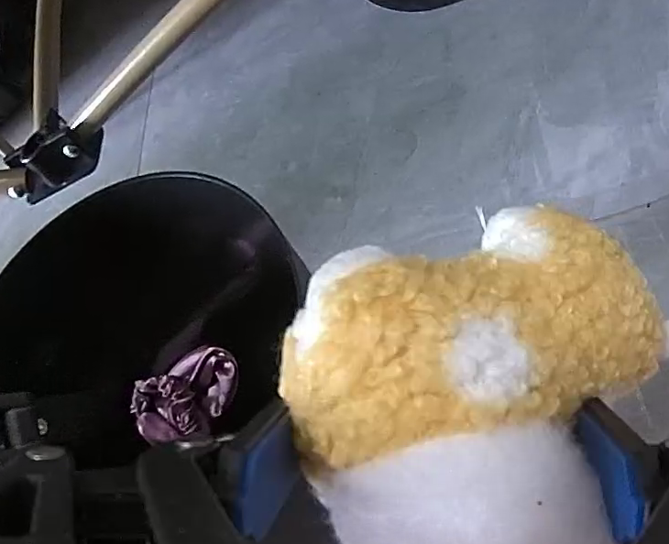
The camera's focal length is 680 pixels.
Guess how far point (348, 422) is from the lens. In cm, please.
11.6
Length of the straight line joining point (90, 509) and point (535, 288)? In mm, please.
89
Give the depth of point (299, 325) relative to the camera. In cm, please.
13.0
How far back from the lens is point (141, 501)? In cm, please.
9.0
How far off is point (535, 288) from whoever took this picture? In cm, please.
12.8
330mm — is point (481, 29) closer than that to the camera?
nope
